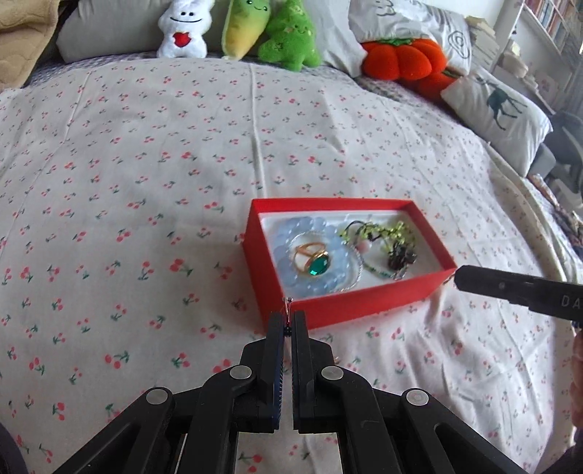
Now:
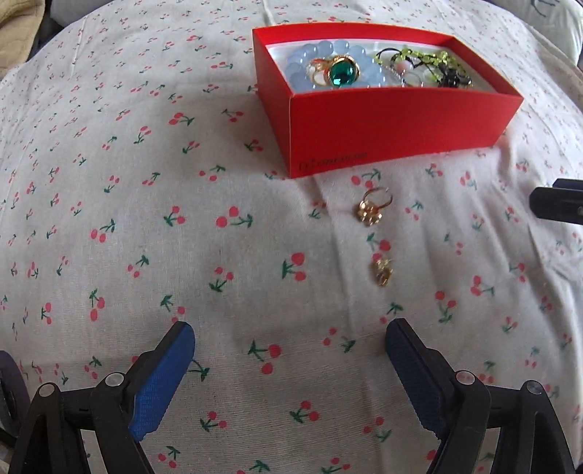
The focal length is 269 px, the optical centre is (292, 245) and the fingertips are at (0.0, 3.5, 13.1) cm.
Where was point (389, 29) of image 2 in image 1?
[359, 201]
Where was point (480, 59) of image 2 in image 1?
[429, 227]
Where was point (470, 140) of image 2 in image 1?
[406, 300]
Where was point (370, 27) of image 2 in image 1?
[344, 201]
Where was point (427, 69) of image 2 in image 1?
[382, 240]
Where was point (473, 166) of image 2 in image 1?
[405, 321]
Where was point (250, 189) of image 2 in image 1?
[238, 347]
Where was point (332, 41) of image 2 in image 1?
[313, 216]
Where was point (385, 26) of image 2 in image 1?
[357, 199]
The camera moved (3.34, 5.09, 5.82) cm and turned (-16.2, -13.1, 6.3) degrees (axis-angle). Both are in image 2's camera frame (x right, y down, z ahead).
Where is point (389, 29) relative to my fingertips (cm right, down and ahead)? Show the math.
Same point in image 1: (359, 201)
Lens distortion: too large to triangulate
Depth ~ 14.7 cm
Right of the camera ~ 7.6 cm
Down from the camera ~ -16.7 cm
From the fingertips = (right, down, depth) - fingertips = (7.6, -16.7, 14.7) - (0.0, 3.5, 13.1) = (7.6, -20.2, 1.6) cm
Between the fingers? no
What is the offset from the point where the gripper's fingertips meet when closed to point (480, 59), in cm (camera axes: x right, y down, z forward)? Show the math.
Same point in image 1: (429, 227)
Lens distortion: too large to triangulate
Depth ~ 13.8 cm
Right of the camera ~ 15.5 cm
Down from the camera ~ -15.2 cm
From the fingertips = (right, down, depth) - fingertips = (15.5, -15.2, 13.8) - (0.0, 3.5, 13.1) = (15.5, -18.7, 0.7) cm
Between the fingers? no
